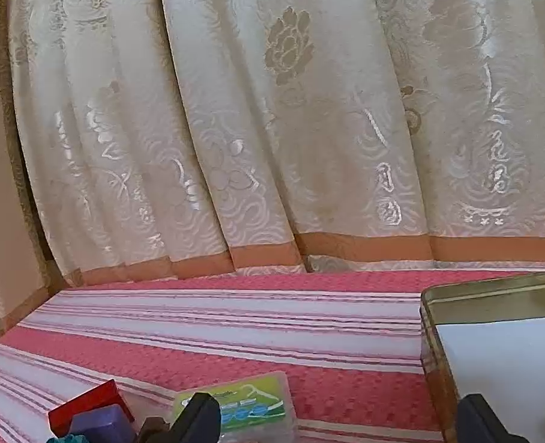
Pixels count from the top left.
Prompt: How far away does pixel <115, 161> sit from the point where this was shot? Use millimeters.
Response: About 488 mm from the camera.

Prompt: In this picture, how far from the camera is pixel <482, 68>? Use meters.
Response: About 0.296 m from the camera.

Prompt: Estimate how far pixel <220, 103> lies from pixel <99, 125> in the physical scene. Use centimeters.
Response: roughly 21.1 cm

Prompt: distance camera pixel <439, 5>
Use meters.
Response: Pixel <439, 5> sits about 0.295 m away.

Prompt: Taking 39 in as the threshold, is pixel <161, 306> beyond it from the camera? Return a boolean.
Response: False

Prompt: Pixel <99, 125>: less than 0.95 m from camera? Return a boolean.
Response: True

